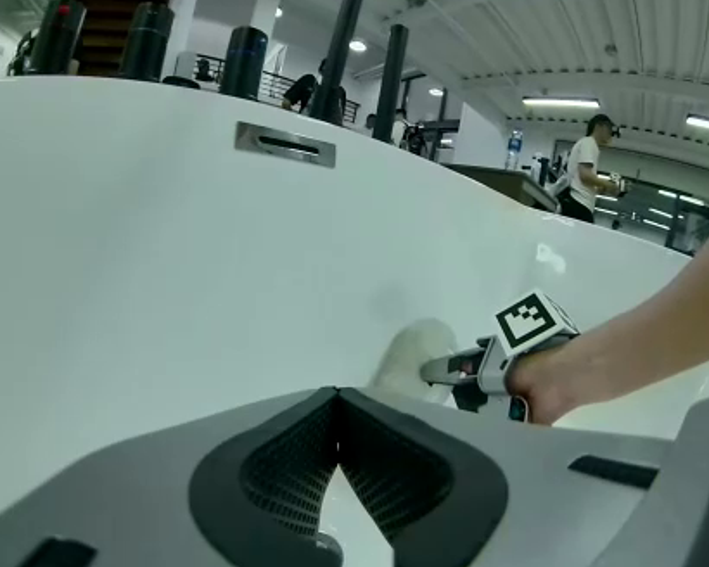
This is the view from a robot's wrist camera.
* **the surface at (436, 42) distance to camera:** 103.8 in.
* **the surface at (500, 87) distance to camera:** 127.7 in.
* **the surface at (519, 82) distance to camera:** 114.6 in.
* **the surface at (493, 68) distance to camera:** 114.3 in.
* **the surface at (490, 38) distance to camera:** 88.7 in.
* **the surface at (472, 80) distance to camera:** 133.5 in.
